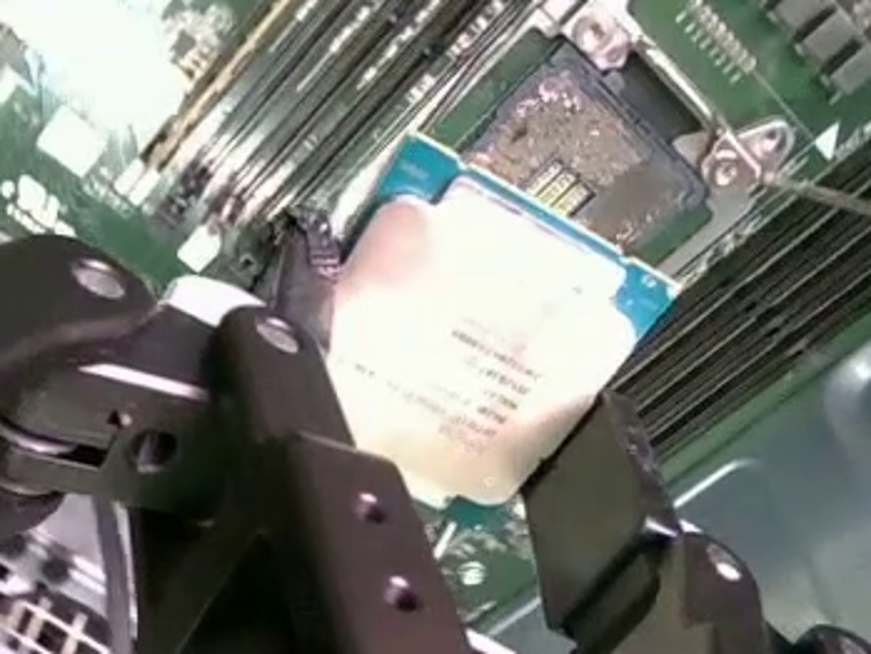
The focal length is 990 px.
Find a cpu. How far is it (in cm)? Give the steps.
Pixel: (482, 355)
Endpoints: (346, 269), (583, 412)
Size in pixels = sqrt((583 - 346)**2 + (412 - 269)**2) = 277 px
True size ~ 4.3 cm
Depth = focal length * true size / size in pixels = 990 * 4.3 / 277 = 15.4 cm
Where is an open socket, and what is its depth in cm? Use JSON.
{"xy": [597, 133], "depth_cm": 23.3}
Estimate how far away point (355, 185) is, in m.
0.243
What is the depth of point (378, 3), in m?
0.219
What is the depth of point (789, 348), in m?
0.264
